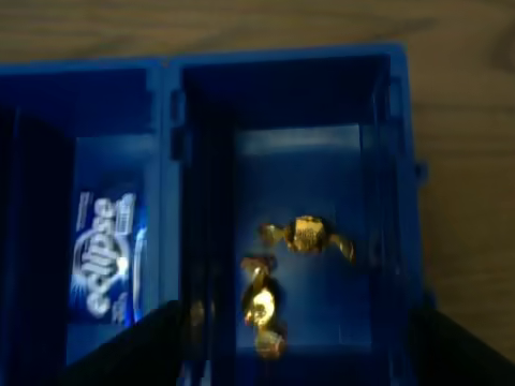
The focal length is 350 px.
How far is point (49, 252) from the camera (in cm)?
19.5
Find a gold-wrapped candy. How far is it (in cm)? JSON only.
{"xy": [308, 235], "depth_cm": 20.1}
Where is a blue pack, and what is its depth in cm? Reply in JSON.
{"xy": [109, 237], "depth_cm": 18.5}
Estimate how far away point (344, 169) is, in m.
0.212
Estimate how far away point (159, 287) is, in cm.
13.1
